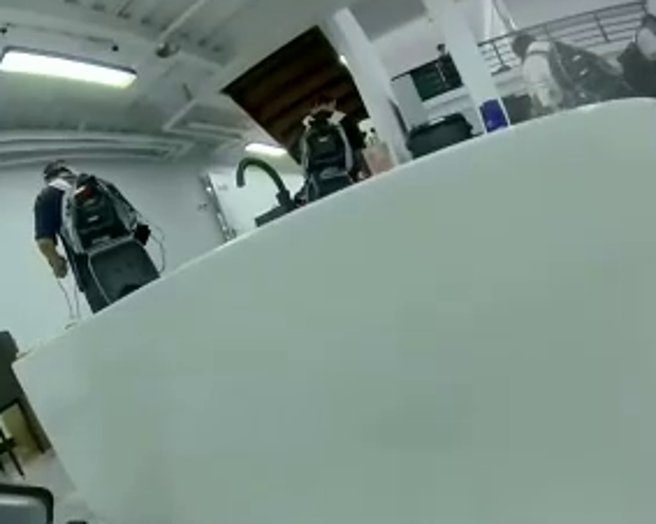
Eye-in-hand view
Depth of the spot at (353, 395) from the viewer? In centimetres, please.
Roughly 33 cm.
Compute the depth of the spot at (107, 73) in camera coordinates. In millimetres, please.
2463 mm from the camera.
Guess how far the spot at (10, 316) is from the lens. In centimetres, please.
It's roughly 218 cm from the lens.
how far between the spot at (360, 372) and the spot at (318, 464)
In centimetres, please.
Somewhere around 14 cm.
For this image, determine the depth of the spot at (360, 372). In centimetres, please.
The spot at (360, 372) sits about 33 cm away.
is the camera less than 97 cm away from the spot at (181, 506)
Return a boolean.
true
